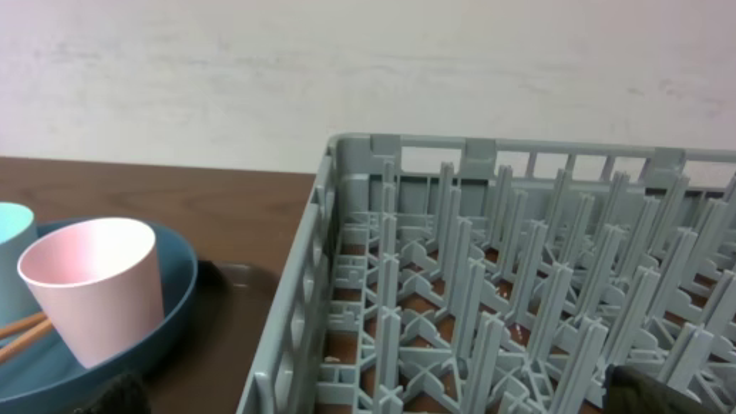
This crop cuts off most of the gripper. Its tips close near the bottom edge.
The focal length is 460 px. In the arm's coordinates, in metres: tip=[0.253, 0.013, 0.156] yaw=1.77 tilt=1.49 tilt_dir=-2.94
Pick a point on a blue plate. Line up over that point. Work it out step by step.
Blue plate: pixel (49, 370)
Going straight down, the gripper lands: below the picture
Error right in the picture ≈ -0.213 m
Error up in the picture ≈ 0.158 m
Picture right, in the arm's axes = (cos(yaw), sin(yaw)) = (cos(1.77), sin(1.77)) = (-0.198, 0.980)
Picture up, in the arm's axes = (-sin(yaw), cos(yaw)) = (-0.980, -0.198)
Move = error right × picture right + error up × picture up = -0.213 × (-0.198, 0.980) + 0.158 × (-0.980, -0.198) = (-0.113, -0.240) m
New position = tip + move = (0.253, 0.013) + (-0.113, -0.240) = (0.140, -0.227) m
Distance to move = √((-0.113)² + (-0.240)²) = 0.265 m
Lined up before the move (within 0.02 m)? 0.265 ≥ 0.02, so no
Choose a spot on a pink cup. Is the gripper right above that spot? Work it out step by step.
Pink cup: pixel (106, 308)
Going straight down, the gripper lands: below the picture
Error right in the picture ≈ -0.151 m
Error up in the picture ≈ 0.147 m
Picture right, in the arm's axes = (cos(yaw), sin(yaw)) = (cos(1.77), sin(1.77)) = (-0.198, 0.980)
Picture up, in the arm's axes = (-sin(yaw), cos(yaw)) = (-0.980, -0.198)
Move = error right × picture right + error up × picture up = -0.151 × (-0.198, 0.980) + 0.147 × (-0.980, -0.198) = (-0.114, -0.177) m
New position = tip + move = (0.253, 0.013) + (-0.114, -0.177) = (0.139, -0.164) m
Distance to move = √((-0.114)² + (-0.177)²) = 0.211 m
Lined up (within 0.02 m)? 0.211 ≥ 0.02, so no
